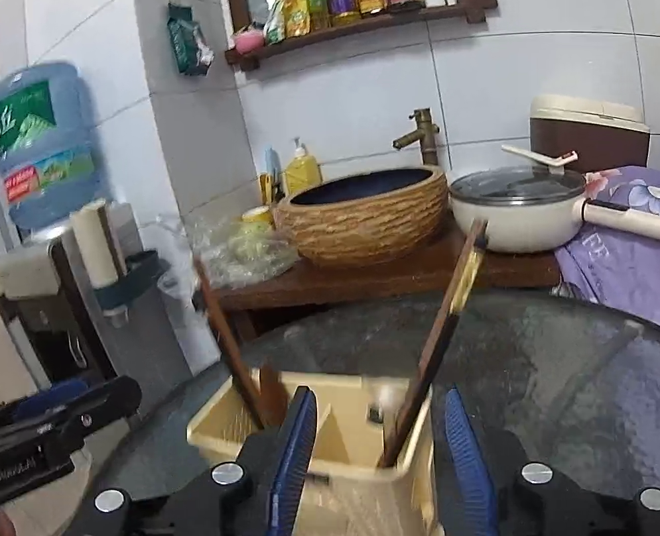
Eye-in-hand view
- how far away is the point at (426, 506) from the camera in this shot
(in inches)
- 8.7 in
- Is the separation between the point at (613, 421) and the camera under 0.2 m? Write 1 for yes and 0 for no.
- 0
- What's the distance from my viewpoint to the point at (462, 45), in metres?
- 0.941 m
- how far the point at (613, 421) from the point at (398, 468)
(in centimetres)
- 29.2 cm
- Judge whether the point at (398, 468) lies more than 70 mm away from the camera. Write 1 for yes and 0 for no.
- 1
